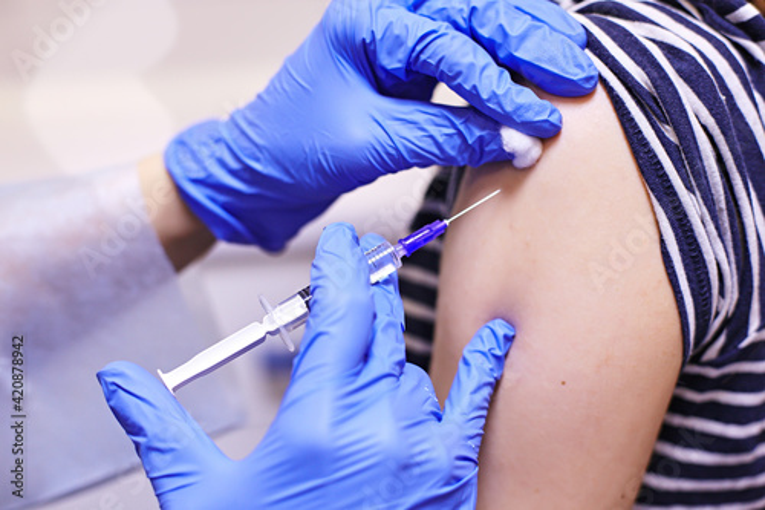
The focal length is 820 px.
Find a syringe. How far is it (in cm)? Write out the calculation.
Location: (302, 307)
Opposite edges: (167, 386), (498, 190)
Size in pixels = √((498 − 167)² + (386 − 190)²) = 385 px
Real size ≈ 14.5 cm
Depth = focal length × real size ÷ size in pixels = 820 × 14.5 ÷ 385 = 30.9 cm
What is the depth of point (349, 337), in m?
0.30
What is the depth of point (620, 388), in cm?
29.6
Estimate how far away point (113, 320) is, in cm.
40.7
